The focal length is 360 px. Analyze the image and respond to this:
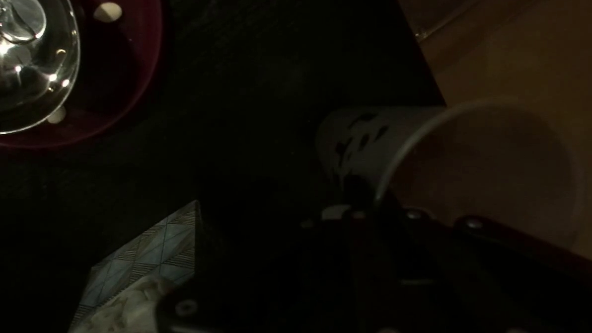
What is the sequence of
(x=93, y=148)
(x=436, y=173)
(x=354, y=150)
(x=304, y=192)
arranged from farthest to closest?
(x=304, y=192), (x=93, y=148), (x=436, y=173), (x=354, y=150)

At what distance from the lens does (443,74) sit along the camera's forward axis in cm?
69.0

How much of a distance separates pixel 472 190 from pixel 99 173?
27.8 cm

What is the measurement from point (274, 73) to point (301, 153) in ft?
0.255

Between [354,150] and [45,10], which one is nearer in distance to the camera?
[354,150]

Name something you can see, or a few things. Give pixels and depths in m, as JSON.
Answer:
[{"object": "bowl", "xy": [23, 58], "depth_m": 0.226}]

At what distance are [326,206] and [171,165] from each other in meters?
0.154

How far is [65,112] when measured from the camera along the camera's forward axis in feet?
0.888

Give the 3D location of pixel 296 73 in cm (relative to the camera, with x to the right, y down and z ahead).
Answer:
(0.0, -7.9, 31.0)

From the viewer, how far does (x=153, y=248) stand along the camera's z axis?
291 millimetres

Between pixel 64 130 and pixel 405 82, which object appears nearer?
pixel 64 130

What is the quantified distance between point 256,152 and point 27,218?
19.5 centimetres

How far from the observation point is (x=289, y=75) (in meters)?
0.308

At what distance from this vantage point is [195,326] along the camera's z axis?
81mm

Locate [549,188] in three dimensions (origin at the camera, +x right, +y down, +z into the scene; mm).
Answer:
(121, 11, 174)

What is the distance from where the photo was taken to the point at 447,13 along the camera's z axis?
2.545 feet

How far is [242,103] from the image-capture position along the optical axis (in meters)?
0.308

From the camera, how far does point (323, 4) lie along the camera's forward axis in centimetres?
29.3
